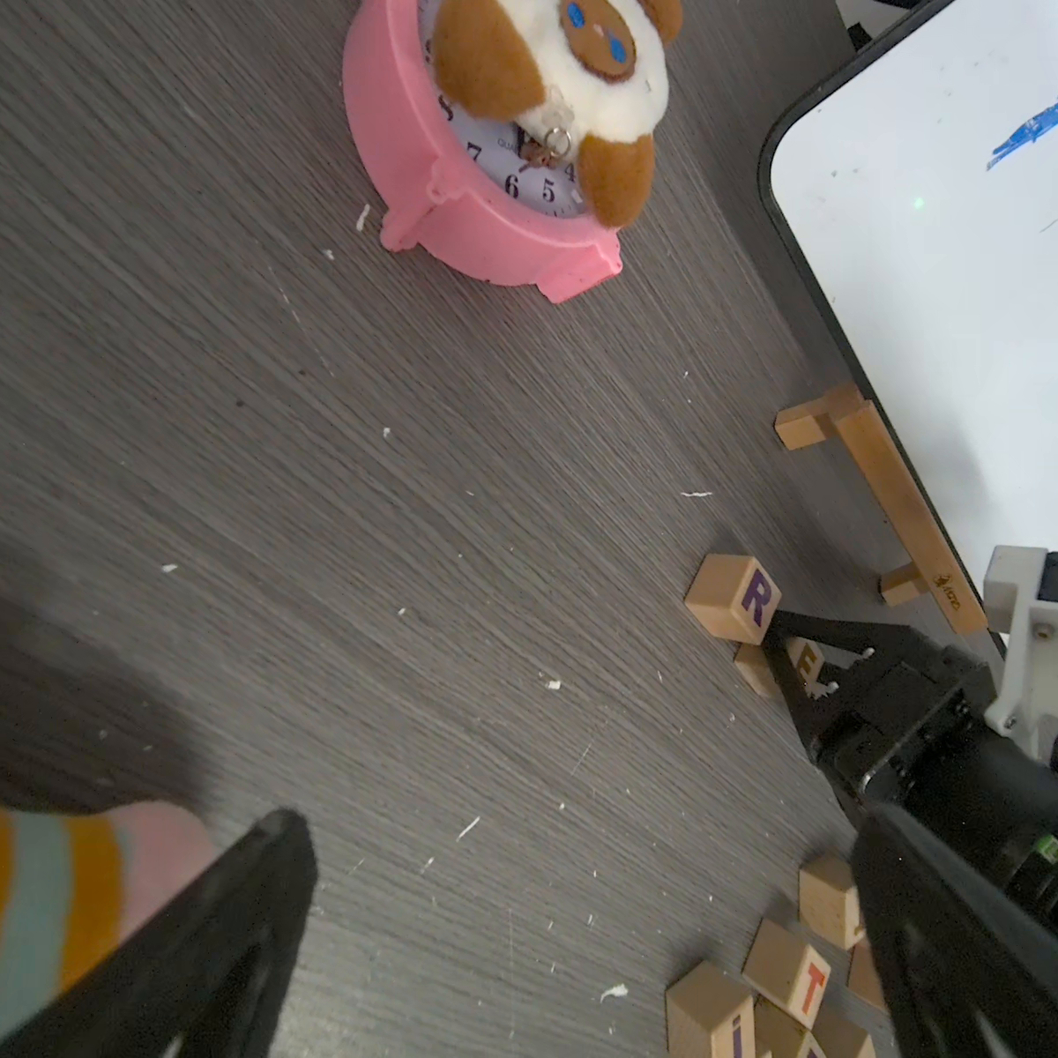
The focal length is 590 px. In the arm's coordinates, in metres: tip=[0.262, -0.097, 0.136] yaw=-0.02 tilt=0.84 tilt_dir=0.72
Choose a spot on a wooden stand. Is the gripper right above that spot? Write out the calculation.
Wooden stand: at (842, 416)
Going straight down, the gripper lands at: (326, 701)
Error right in the picture ≈ 0.230 m
Error up in the picture ≈ 0.106 m
Picture right, in the arm's axes = (cos(yaw), sin(yaw)) = (cos(-0.02), sin(-0.02)) = (1.000, -0.020)
Picture up, in the arm's axes = (-sin(yaw), cos(yaw)) = (0.020, 1.000)
Move = error right × picture right + error up × picture up = 0.230 × (1.000, -0.020) + 0.106 × (0.020, 1.000) = (0.232, 0.101) m
New position = tip + move = (0.262, -0.097) + (0.232, 0.101) = (0.494, 0.004) m
Distance to move = √(0.232² + 0.101²) = 0.253 m
Lined up (within 0.02 m)? 0.253 ≥ 0.02, so no
